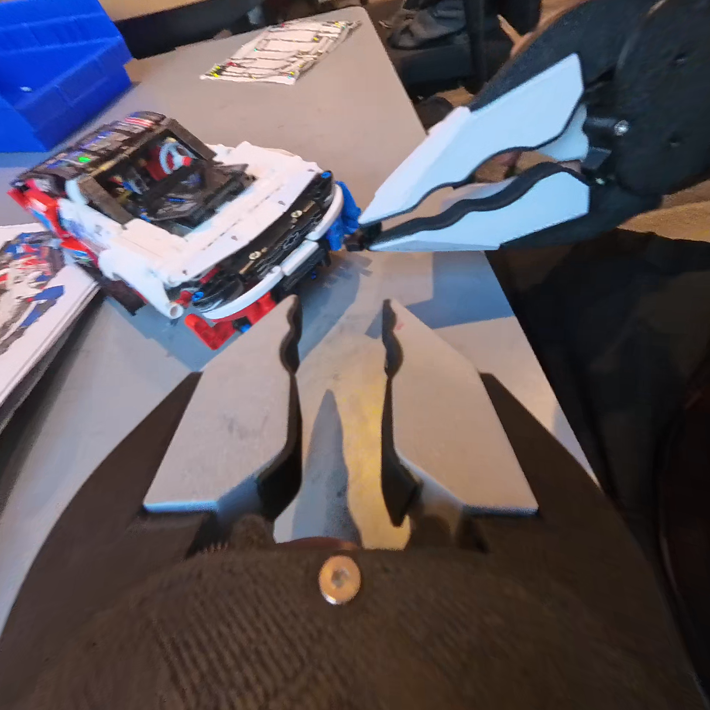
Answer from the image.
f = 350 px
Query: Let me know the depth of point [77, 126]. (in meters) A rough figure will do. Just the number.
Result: 0.43
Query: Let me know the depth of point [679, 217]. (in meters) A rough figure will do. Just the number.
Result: 1.07
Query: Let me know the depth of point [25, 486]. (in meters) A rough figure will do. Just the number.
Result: 0.19
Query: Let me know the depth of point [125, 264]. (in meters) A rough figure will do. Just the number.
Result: 0.17
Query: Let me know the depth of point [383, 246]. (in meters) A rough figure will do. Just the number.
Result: 0.17
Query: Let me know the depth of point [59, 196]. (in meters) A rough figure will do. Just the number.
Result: 0.23
